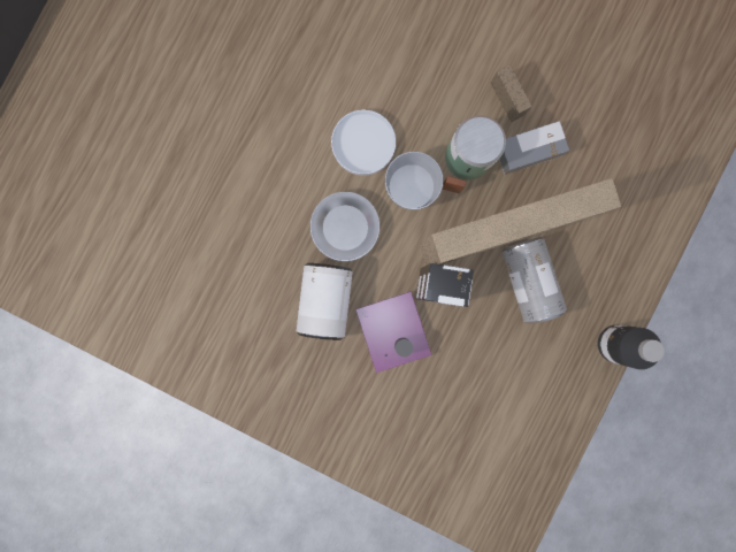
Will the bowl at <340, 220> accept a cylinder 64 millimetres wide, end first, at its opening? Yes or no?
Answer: Yes.
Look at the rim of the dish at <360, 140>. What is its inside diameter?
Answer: Approx. 98 millimetres.
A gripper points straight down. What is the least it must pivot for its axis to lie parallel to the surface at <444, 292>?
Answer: Approx. 90°.
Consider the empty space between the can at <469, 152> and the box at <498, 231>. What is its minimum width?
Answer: Approx. 74 millimetres.
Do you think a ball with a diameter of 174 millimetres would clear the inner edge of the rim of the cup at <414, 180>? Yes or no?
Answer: No.
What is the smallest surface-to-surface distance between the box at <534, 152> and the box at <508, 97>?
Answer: Approx. 29 millimetres.
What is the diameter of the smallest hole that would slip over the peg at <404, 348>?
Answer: Approx. 27 millimetres.
